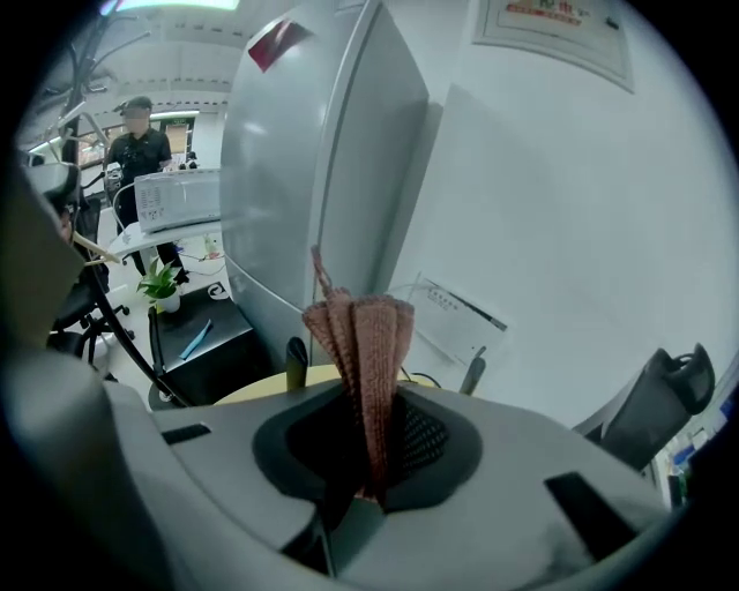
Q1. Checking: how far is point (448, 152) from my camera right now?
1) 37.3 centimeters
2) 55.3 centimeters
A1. 1) 37.3 centimeters

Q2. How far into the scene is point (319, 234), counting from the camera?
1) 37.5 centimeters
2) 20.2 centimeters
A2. 1) 37.5 centimeters

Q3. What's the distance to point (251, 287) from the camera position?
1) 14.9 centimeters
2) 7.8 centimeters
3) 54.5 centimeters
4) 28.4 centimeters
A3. 3) 54.5 centimeters

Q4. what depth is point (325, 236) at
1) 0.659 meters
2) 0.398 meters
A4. 2) 0.398 meters

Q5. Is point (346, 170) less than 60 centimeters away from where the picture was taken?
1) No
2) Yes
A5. 2) Yes

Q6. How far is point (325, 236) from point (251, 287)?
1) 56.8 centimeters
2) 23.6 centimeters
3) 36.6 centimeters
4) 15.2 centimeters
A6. 3) 36.6 centimeters

